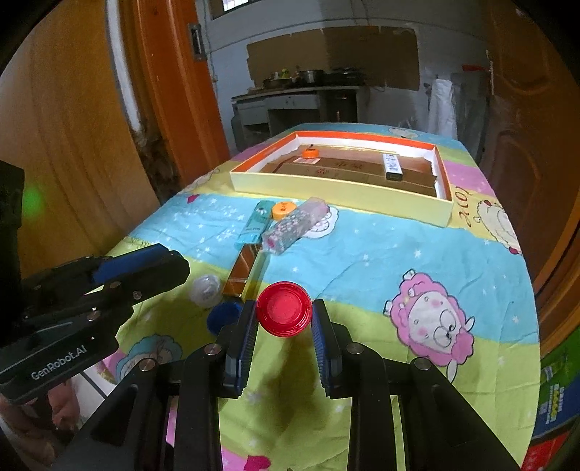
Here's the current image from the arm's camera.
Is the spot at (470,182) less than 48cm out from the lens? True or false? true
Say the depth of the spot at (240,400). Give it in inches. 4.6
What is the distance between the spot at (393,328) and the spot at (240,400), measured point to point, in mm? 116
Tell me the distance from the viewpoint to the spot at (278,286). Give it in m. 0.121
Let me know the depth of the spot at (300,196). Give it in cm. 28.0
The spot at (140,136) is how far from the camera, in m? 0.335
